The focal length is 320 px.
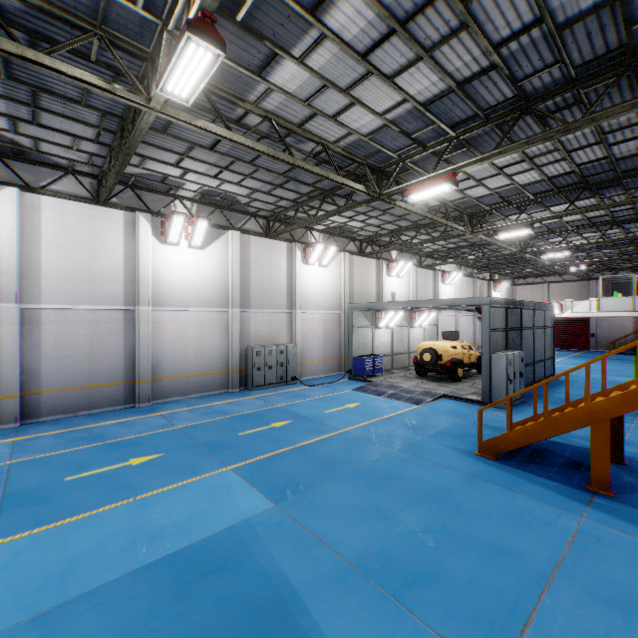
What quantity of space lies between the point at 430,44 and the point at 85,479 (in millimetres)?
11884

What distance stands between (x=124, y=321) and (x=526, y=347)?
62.0ft

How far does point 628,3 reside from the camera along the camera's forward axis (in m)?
5.63

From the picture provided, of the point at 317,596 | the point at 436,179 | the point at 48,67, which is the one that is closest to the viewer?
the point at 317,596

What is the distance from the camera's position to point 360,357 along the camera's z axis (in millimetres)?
18516

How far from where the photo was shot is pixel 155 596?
416 cm

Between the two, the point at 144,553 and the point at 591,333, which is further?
the point at 591,333

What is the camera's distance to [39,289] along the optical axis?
1123cm

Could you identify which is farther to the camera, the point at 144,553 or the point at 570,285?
the point at 570,285

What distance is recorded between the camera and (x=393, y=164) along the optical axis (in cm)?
1117

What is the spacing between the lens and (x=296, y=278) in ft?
60.3

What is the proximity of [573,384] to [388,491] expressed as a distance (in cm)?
1677

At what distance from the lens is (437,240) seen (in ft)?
59.3

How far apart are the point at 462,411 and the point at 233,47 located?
13201 millimetres

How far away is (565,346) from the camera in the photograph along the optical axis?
126 ft

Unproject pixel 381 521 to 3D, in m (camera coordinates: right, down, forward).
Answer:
(1.11, 3.62, 5.69)

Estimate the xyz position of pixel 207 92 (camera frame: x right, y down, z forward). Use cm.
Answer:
(-258, -527, 742)

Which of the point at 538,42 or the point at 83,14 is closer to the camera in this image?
the point at 83,14

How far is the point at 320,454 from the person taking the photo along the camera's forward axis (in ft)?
28.0

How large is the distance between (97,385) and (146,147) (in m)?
8.88

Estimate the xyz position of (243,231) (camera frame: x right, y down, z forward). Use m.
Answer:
(-3.87, -4.49, 16.42)

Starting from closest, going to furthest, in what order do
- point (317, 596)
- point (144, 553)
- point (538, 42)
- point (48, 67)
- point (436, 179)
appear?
point (317, 596), point (144, 553), point (48, 67), point (538, 42), point (436, 179)

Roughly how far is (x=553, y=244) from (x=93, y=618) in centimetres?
2964
